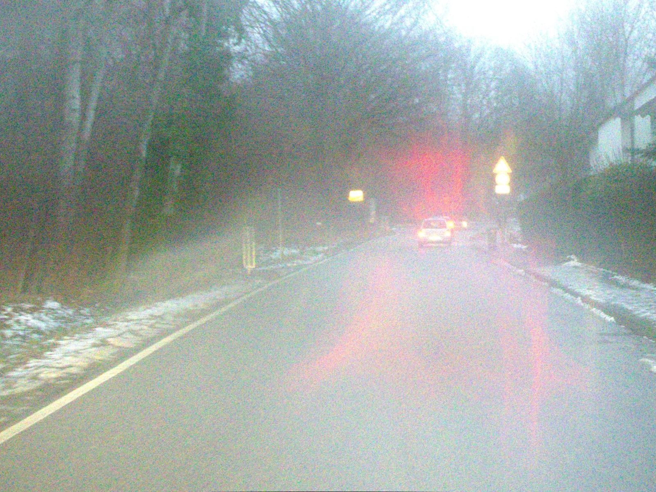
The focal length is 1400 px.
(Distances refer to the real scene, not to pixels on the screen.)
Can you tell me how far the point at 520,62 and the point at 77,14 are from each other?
34.7 m

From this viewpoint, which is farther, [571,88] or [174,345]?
[571,88]

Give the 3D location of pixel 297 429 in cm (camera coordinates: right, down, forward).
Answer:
(-22, 131, 1009)

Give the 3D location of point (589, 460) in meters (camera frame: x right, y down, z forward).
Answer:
(1.64, 1.34, 8.86)

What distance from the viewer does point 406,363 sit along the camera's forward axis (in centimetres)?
1463

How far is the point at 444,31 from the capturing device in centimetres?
3097

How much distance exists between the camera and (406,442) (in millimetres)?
9556

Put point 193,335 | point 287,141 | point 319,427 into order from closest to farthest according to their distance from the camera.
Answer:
point 319,427, point 193,335, point 287,141

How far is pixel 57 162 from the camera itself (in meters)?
27.6

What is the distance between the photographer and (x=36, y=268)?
25.6m

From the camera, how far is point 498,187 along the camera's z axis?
215ft

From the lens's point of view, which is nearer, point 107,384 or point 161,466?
point 161,466

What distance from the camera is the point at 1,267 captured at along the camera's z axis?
2327 centimetres

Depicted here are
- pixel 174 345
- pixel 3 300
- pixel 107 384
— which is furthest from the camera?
pixel 3 300

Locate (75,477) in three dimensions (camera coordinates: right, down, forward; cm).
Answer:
(-149, 136, 827)

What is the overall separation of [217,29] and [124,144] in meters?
7.60

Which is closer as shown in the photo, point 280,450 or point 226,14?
point 280,450

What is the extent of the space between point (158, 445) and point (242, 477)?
126cm

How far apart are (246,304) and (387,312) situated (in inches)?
147

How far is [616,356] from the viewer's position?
15.9 m

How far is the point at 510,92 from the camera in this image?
65.2m

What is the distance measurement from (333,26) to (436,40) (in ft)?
27.0

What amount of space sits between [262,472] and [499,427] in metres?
2.49
